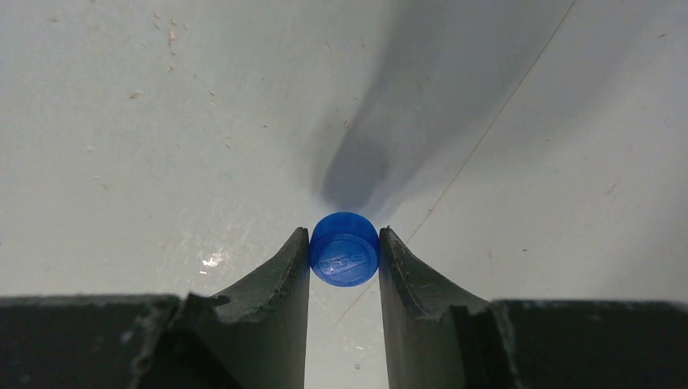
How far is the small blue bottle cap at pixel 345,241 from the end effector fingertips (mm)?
18
